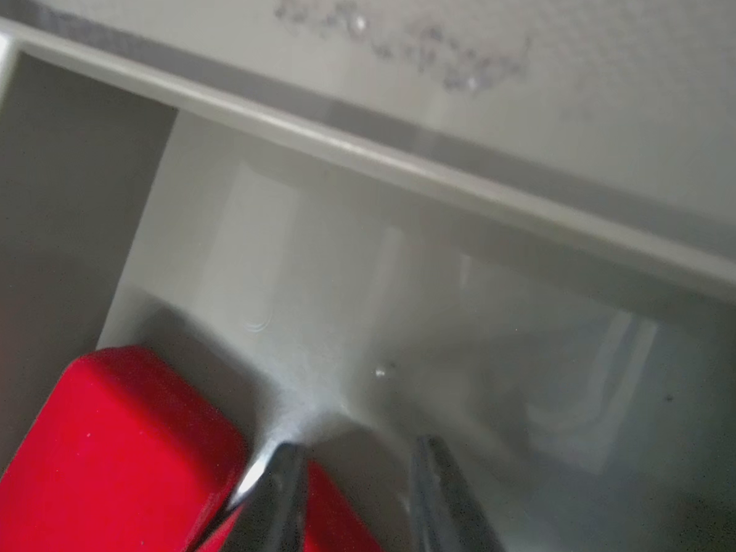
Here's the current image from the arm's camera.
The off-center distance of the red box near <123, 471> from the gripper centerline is 5.9 centimetres left.
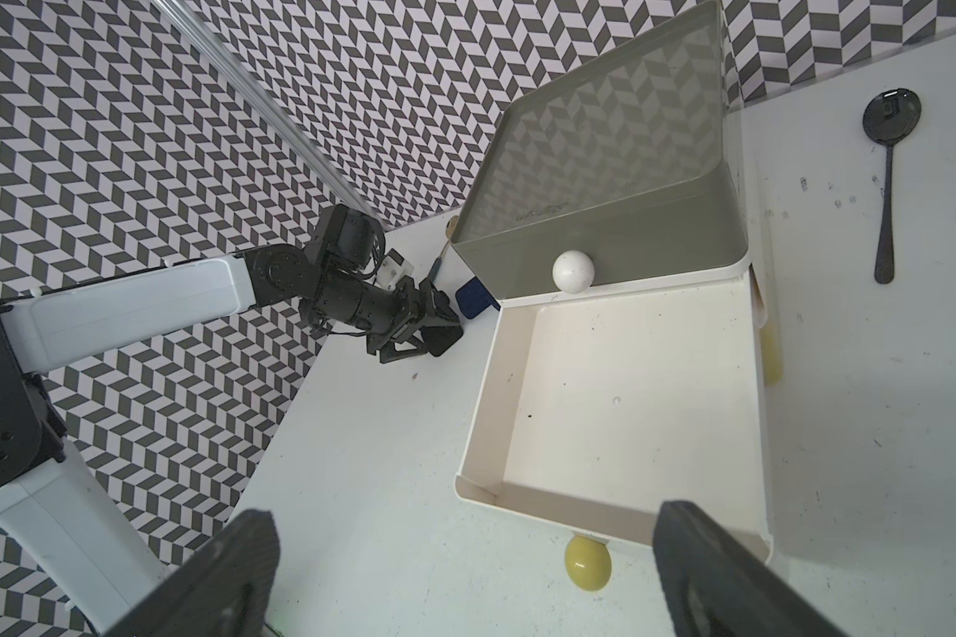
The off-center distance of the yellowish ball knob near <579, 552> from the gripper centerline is 7.9 centimetres right.
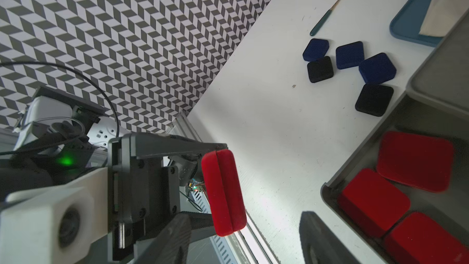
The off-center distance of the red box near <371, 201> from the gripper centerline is 15.2 centimetres right.
